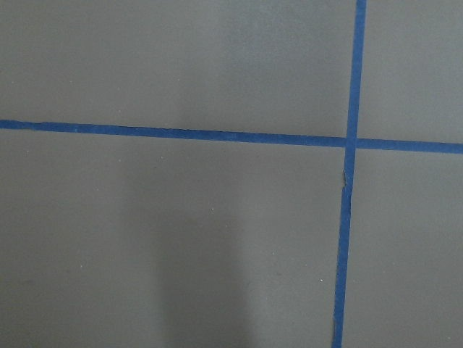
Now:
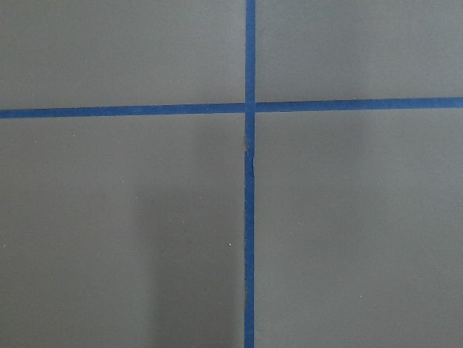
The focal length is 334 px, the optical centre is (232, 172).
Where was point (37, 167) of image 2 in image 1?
[121, 188]
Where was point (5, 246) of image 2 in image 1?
[83, 267]
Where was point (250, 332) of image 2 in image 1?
out of view
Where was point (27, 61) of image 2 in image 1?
[113, 75]
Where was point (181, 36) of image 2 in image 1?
[283, 62]
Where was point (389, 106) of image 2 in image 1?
out of view
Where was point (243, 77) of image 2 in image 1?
[345, 111]
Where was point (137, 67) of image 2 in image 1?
[233, 91]
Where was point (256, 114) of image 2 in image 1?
[357, 150]
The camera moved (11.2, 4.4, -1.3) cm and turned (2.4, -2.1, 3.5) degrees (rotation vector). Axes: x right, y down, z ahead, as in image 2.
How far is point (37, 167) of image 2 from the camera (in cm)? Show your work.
Same point in image 1: (121, 188)
Lens distortion: small
Without the rotation = (121, 188) rotated by (-2.4, 2.1, -3.5) degrees = (136, 208)
Disparity in x = 136 - 37 = 99 px
Pixels from centre = 136 - 232 = -96 px
Depth = (focal length · move right - pixels from centre · move ahead) / disparity = (334 · 11.2 - (-96) · (-1.3)) / 99 = (3740.8 - 124.8) / 99 = 3616 / 99 = 36.5 cm
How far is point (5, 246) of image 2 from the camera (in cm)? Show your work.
Same point in image 1: (83, 267)
Lens distortion: small
Without the rotation = (83, 267) rotated by (-2.4, 2.1, -3.5) degrees = (102, 289)
Disparity in x = 102 - 5 = 97 px
Pixels from centre = 102 - 232 = -130 px
Depth = (focal length · move right - pixels from centre · move ahead) / disparity = (334 · 11.2 - (-130) · (-1.3)) / 97 = (3740.8 - 169) / 97 = 3571.8 / 97 = 36.8 cm
